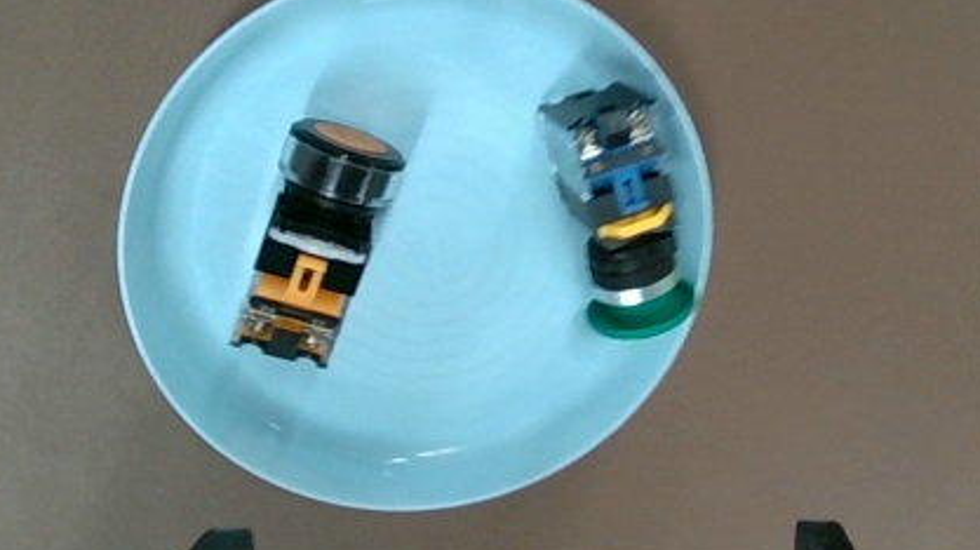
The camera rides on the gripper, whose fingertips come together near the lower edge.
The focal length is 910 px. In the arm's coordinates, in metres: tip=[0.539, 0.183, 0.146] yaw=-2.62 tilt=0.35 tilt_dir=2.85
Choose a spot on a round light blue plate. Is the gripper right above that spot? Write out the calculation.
Round light blue plate: at (468, 381)
Going straight down, the gripper lands at: (444, 239)
Error right in the image: about 0.004 m
Error up in the image: about -0.055 m
Image right, in the arm's axes = (cos(yaw), sin(yaw)) = (cos(-2.62), sin(-2.62)) = (-0.867, -0.498)
Image up, in the arm's axes = (-sin(yaw), cos(yaw)) = (0.498, -0.867)
Move = error right * image right + error up * image up = 0.004 * (-0.867, -0.498) + (-0.055) * (0.498, -0.867) = (-0.031, 0.046) m
Target = tip + move = (0.539, 0.183) + (-0.031, 0.046) = (0.508, 0.229) m
Distance to move = sqrt((-0.031)^2 + 0.046^2) = 0.055 m
Lined up (within 0.02 m)? 0.055 >= 0.02, so no
